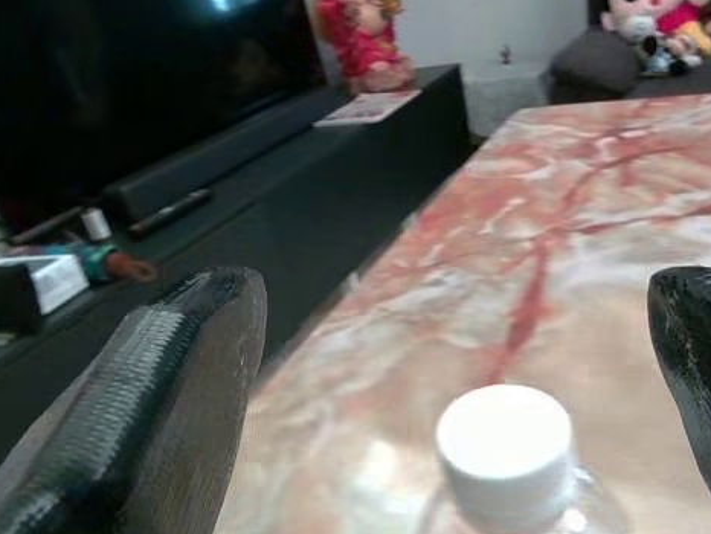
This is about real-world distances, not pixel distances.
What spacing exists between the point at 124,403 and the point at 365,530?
248mm

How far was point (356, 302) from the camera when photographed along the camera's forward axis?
18.26 inches

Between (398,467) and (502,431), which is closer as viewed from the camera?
(502,431)

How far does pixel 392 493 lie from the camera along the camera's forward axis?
30.0cm

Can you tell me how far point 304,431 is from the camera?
357 millimetres

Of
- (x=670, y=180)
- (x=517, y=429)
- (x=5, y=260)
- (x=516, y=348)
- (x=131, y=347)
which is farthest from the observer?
(x=5, y=260)

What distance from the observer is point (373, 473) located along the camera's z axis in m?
0.31

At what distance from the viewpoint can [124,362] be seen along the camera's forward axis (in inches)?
2.72

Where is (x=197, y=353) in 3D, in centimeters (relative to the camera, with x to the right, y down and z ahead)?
(-1.8, 1.0, 7.3)

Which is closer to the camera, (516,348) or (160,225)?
(516,348)

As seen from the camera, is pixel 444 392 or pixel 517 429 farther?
pixel 444 392

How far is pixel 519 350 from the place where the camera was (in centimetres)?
36.5

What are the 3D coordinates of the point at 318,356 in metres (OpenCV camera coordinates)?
(-0.024, 0.059, 0.418)

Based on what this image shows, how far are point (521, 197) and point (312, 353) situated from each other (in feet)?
0.83

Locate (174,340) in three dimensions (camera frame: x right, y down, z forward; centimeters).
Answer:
(-2.0, 0.8, 7.2)

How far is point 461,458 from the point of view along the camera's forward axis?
12.8 cm

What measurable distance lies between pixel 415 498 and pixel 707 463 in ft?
0.75

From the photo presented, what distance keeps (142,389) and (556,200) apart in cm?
51.0

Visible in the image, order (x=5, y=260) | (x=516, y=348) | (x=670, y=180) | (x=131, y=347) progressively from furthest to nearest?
(x=5, y=260) > (x=670, y=180) > (x=516, y=348) > (x=131, y=347)

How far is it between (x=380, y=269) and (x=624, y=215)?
7.90 inches

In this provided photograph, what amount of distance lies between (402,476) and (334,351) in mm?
124

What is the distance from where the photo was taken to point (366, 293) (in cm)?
47.3

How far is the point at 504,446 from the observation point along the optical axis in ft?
0.42
